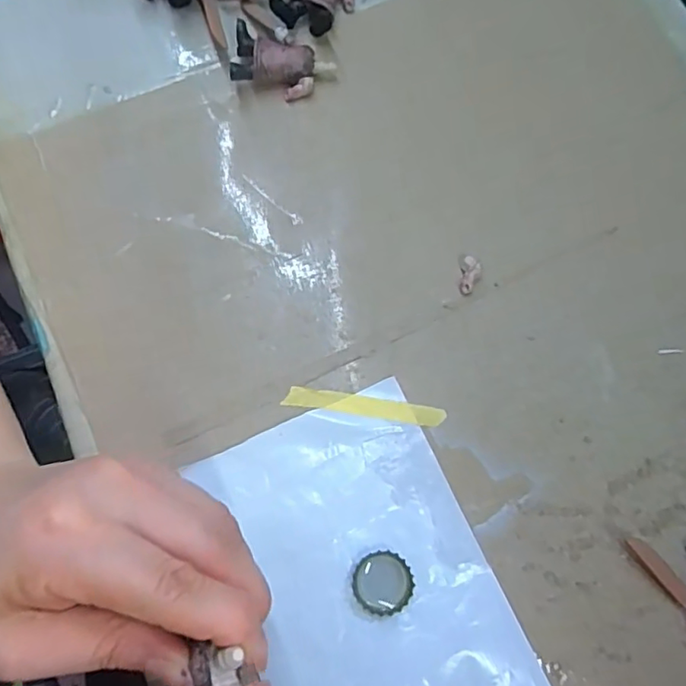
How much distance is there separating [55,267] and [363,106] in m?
0.197

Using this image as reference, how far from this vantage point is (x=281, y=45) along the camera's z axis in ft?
1.088

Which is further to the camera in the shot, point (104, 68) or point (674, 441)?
point (104, 68)

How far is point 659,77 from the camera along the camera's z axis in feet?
1.106

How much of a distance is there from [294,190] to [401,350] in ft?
0.366

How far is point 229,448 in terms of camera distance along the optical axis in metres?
0.288

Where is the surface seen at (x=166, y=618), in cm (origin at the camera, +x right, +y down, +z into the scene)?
(-5.3, 8.3, 17.2)

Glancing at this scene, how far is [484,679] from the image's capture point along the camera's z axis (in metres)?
0.268

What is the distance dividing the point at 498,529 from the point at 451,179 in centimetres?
19.1

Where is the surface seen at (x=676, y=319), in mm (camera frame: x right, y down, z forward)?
(182, -13, 311)

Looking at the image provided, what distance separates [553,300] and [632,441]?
84mm

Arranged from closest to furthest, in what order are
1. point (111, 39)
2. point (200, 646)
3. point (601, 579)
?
1. point (200, 646)
2. point (601, 579)
3. point (111, 39)

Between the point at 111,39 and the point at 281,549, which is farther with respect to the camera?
the point at 111,39

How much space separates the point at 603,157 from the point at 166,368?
0.272 metres

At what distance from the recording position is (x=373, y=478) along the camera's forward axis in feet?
0.946

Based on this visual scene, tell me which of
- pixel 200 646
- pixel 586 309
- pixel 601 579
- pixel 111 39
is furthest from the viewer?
pixel 111 39

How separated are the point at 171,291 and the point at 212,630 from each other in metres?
0.186

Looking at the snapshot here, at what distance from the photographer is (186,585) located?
0.577ft

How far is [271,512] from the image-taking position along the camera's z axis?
28.3 cm

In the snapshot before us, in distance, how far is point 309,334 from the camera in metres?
0.305

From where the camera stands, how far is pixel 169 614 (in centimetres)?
17.1

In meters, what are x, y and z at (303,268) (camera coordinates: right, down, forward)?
(-0.022, -0.041, 0.315)
